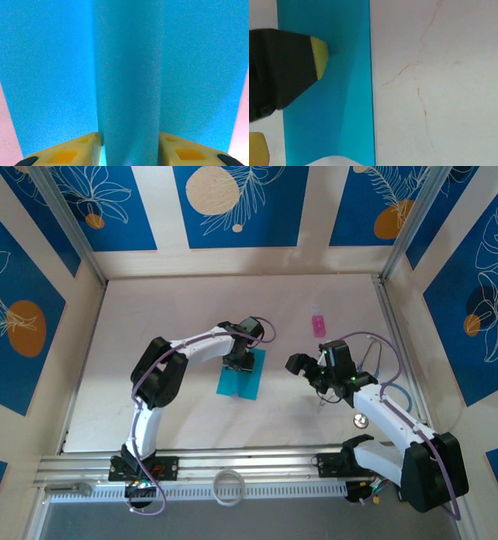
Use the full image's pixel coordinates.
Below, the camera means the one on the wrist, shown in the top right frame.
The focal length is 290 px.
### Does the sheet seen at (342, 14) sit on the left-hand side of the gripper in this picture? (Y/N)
Y

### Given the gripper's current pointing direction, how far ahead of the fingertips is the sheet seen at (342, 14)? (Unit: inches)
6.8 in more.

